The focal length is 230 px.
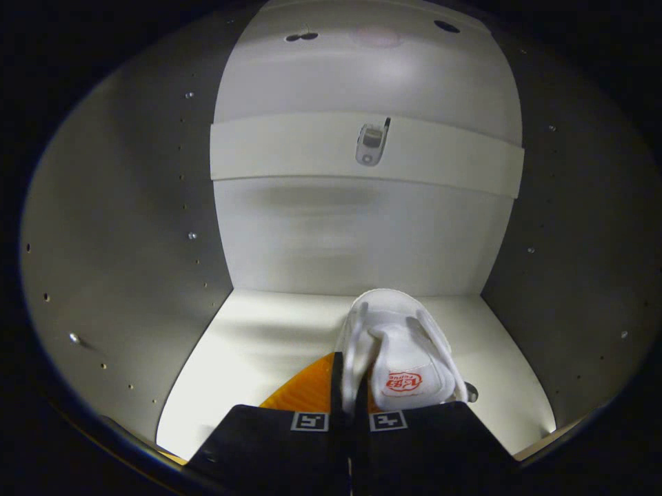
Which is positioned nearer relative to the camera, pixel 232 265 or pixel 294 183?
pixel 294 183

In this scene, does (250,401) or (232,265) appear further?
(232,265)

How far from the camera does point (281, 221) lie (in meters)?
0.231

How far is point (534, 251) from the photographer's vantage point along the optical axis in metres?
0.160

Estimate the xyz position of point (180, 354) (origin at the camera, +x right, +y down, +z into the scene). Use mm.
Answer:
(-145, 110, 153)

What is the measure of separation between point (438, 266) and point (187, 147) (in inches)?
12.15

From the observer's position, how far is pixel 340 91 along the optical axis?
0.536ft

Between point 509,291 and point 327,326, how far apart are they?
215 mm

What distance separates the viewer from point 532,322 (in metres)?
0.146

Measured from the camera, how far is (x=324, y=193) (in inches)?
8.42

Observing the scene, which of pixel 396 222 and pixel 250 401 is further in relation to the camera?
pixel 396 222

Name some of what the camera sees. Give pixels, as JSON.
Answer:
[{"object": "shoe cabinet", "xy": [132, 227]}, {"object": "white shoe", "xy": [400, 344]}]

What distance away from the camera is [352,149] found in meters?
0.191

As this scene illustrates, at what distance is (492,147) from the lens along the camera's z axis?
16.9cm

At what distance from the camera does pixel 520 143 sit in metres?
0.158

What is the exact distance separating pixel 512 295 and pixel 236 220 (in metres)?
0.326

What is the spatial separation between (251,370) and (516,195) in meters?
0.342

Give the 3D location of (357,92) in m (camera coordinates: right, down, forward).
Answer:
(0.020, -0.168, 0.163)
